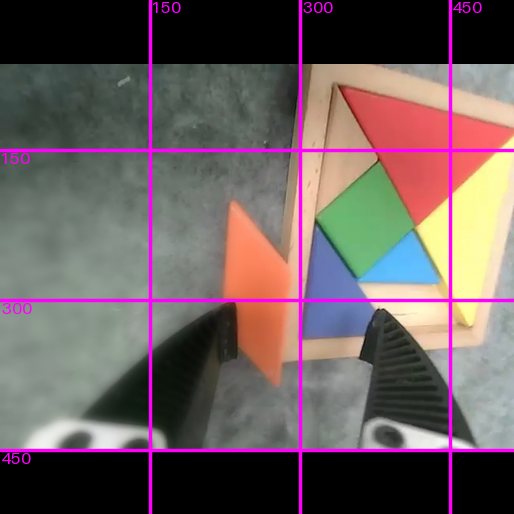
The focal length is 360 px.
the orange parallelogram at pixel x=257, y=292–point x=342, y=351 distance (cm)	5.6
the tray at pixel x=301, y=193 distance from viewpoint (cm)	14.1
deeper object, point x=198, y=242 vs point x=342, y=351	point x=342, y=351
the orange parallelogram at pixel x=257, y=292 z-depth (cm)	13.5
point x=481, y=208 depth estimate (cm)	17.5
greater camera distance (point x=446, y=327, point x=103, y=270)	point x=446, y=327
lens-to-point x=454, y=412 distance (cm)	8.1
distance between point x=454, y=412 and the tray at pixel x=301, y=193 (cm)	8.9
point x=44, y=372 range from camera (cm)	12.8
